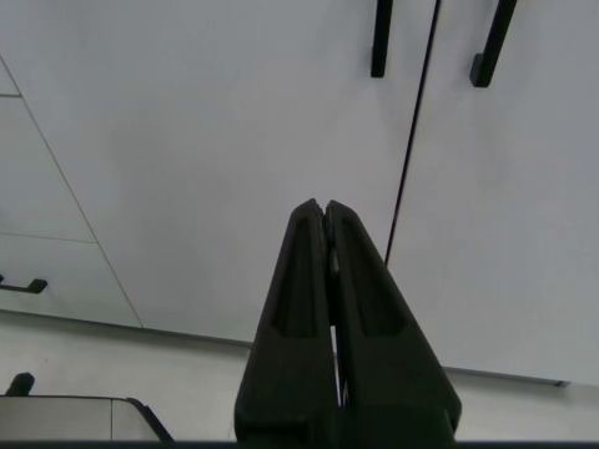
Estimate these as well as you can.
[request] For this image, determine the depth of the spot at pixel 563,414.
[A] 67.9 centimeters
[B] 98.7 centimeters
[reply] [A]
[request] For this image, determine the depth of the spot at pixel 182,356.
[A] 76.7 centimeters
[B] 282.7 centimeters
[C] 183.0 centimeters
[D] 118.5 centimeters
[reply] [A]
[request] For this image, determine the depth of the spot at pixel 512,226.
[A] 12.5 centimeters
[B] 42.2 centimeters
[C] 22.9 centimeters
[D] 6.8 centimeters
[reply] [B]
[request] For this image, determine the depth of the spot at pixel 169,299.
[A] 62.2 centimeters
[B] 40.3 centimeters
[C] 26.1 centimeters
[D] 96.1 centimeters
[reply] [A]
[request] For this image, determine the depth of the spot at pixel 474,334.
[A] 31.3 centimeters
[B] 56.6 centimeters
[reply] [B]
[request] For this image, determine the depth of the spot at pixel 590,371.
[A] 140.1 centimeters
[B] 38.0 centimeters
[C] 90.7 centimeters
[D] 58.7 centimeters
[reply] [D]
